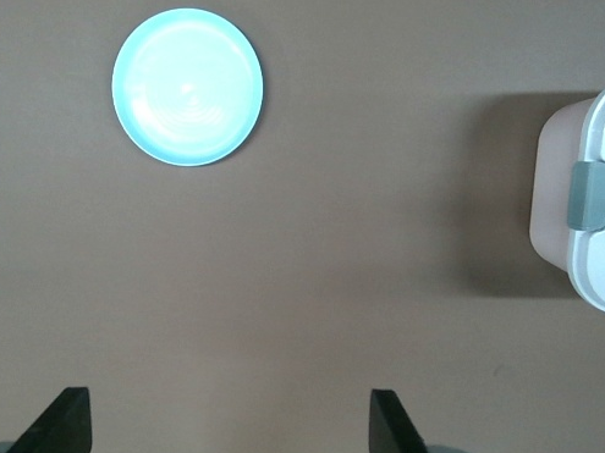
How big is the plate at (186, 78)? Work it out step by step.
Physical size ≈ 18.5 cm
Edges: (187, 9), (187, 165)
Size in pixels = 165 - 9 = 156 px
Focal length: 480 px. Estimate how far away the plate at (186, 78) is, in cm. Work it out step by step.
Distance from the camera = focal length × physical size / size in pixels = 480 × 18.5 / 156 = 56.9 cm
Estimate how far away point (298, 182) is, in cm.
60.5
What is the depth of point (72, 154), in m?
0.612
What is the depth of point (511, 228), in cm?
60.1
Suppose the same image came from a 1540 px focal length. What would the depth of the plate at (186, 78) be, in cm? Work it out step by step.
Distance from the camera = focal length × physical size / size in pixels = 1540 × 18.5 / 156 = 182.6 cm
